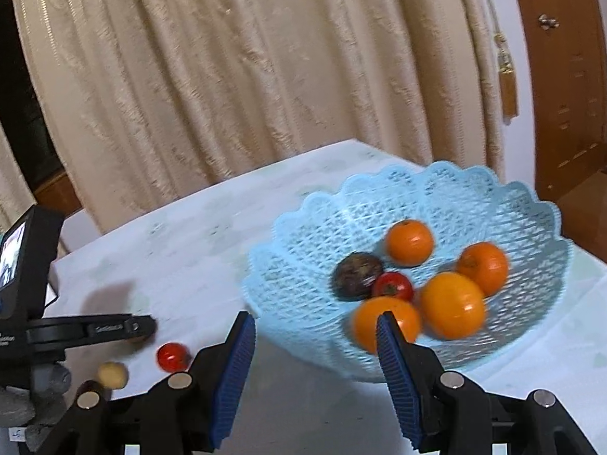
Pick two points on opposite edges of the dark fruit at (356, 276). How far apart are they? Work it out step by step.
True size ~ 4.0 cm
Edge pixels: (345, 301), (367, 252)
Size in the image = sqrt((367 - 345)**2 + (301 - 252)**2) = 54 px
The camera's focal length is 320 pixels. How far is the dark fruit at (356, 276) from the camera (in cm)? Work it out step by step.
Distance = focal length * true size / size in the image = 320 * 4.0 / 54 = 23.7 cm
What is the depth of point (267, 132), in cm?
71.0
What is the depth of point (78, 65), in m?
0.513
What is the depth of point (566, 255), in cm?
13.5
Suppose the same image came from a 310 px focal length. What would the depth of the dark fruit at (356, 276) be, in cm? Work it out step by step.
Distance = focal length * true size / size in the image = 310 * 4.0 / 54 = 23.0 cm
